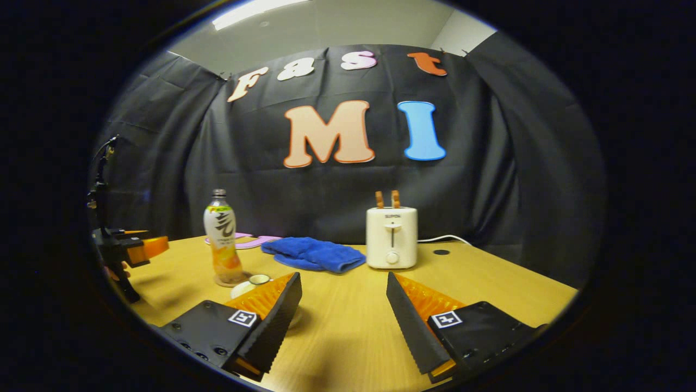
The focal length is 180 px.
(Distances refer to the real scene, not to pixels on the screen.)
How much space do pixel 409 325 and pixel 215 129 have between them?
1.323 meters

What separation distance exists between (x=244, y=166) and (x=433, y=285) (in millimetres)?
944

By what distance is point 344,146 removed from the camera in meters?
0.694

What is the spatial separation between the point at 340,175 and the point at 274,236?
454 millimetres

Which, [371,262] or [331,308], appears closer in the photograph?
[331,308]

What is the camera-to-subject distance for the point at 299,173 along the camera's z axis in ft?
2.400

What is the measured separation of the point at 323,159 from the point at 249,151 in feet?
1.374

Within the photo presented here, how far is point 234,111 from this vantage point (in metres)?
0.791

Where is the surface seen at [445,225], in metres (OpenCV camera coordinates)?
(0.396, 0.118, 0.634)

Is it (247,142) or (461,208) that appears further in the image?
(247,142)

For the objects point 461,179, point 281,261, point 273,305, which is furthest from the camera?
point 461,179

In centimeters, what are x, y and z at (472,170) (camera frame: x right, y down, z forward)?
(51.9, -14.2, 59.2)

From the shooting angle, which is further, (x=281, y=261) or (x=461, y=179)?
(x=461, y=179)

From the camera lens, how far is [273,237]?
0.770m

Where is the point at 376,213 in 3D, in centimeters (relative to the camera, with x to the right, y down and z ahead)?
(6.8, 3.9, 42.2)

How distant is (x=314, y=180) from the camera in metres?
0.723

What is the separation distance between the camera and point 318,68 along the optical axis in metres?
0.712

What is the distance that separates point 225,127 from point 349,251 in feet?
3.480

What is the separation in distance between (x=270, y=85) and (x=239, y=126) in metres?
0.334

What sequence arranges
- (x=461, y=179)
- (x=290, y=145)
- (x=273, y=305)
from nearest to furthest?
(x=273, y=305)
(x=461, y=179)
(x=290, y=145)

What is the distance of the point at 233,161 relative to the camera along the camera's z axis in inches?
30.69

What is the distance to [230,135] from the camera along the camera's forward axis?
78.7 centimetres

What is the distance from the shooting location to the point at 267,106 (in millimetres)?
748
